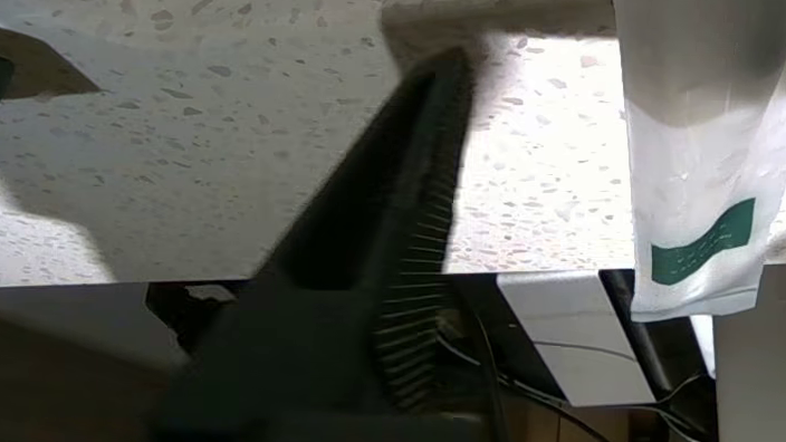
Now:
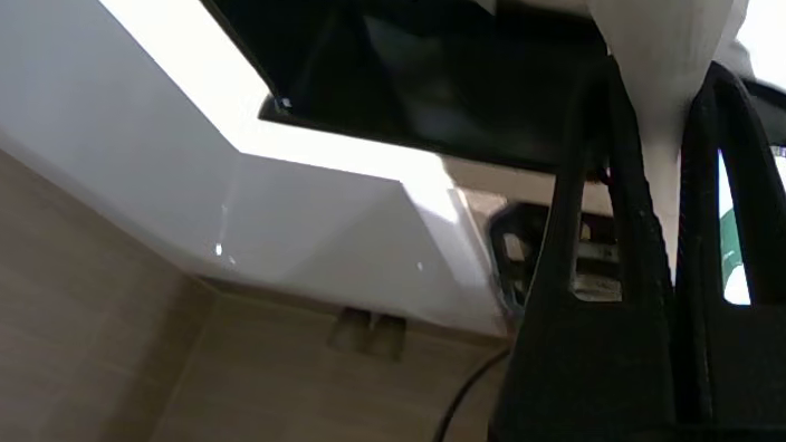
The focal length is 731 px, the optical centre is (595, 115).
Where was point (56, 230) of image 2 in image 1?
[30, 374]
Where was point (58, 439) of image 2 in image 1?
out of view
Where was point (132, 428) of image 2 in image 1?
out of view
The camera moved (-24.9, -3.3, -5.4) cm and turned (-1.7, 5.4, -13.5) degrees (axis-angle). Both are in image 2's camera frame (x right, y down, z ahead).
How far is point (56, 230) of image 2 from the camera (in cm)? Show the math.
In image 1: (30, 374)
Lens distortion: small
Without the rotation = (30, 374) rotated by (1.7, -5.4, 13.5) degrees = (-131, 214)
Shift in x = -131 - 56 = -187 px
Pixels from centre = -131 - 595 = -726 px
Depth = (focal length * move right - pixels from centre * move ahead) / shift = (731 * (-24.9) - (-726) * (-5.4)) / (-187) = (-18201.9 - 3920.4) / (-187) = -22122.3 / (-187) = 118.3 cm
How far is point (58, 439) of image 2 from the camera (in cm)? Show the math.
In image 1: out of view, so can't triangulate
Estimated depth ~ 121.4 cm
